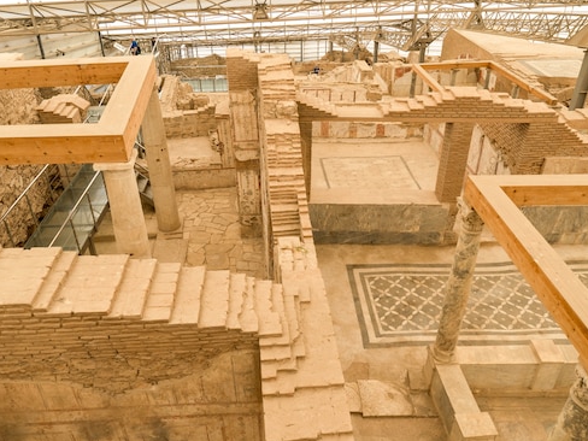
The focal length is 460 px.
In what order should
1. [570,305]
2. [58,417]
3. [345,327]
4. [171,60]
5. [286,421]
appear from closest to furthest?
[570,305] < [286,421] < [58,417] < [345,327] < [171,60]

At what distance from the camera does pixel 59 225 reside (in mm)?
7301

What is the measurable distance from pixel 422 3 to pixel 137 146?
9.85 meters

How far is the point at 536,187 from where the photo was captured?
4190 mm

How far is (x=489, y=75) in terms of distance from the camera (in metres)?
13.1

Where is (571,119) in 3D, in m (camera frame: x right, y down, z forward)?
(5.95, -2.16, 9.74)

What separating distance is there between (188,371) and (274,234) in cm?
273

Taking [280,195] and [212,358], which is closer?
[212,358]

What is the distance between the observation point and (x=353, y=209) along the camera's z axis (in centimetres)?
799

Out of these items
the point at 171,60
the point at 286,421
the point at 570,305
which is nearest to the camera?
the point at 570,305

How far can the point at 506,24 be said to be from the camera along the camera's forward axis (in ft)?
51.4

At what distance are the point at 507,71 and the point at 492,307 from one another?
6645 millimetres

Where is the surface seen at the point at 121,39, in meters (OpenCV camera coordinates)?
(-8.57, -8.99, 22.54)

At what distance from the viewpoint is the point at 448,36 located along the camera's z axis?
17602 millimetres

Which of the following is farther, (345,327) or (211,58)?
(211,58)

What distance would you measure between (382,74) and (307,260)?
12.5 m

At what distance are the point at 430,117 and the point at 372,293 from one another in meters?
3.05

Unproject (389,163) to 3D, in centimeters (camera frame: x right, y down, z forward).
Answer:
(224, -134, 1067)

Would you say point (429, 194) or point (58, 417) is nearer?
point (58, 417)

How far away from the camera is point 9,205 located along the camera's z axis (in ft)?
24.0

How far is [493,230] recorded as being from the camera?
4.02m

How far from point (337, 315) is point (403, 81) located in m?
10.9

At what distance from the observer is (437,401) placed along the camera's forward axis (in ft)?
17.6
